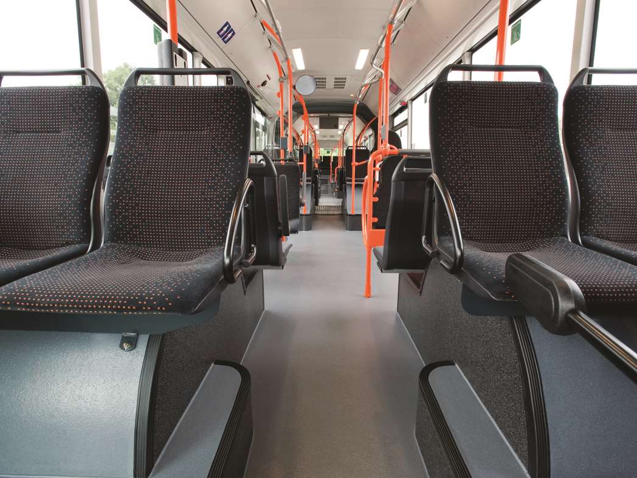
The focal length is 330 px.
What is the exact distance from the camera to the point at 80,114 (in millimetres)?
1429

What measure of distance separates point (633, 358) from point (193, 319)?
87cm

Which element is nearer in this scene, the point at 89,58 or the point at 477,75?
the point at 89,58

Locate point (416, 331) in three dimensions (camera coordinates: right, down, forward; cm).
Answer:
(54, 51, 182)

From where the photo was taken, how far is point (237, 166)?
4.25 ft

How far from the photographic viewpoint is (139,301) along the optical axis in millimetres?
762

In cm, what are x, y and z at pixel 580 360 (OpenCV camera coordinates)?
(71, 33, 89)

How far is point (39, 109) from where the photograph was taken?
56.5 inches

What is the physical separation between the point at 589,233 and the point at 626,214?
0.16 meters

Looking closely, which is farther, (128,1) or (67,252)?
(128,1)

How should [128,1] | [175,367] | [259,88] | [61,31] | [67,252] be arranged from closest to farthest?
[175,367]
[67,252]
[61,31]
[128,1]
[259,88]

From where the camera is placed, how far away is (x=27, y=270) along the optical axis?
42.4 inches

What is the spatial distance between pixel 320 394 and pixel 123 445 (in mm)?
765

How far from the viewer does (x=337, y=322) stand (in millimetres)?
2146

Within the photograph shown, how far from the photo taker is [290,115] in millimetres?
4488

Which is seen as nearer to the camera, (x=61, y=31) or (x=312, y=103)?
(x=61, y=31)

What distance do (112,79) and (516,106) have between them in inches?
126

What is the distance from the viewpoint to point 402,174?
1700mm

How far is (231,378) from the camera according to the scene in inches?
47.8

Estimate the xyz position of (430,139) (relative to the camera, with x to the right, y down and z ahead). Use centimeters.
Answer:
(46, -41, 135)

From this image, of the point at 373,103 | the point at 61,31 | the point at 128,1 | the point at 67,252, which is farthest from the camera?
the point at 373,103

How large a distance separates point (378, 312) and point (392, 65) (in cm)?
693

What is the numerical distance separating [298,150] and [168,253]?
6441 millimetres
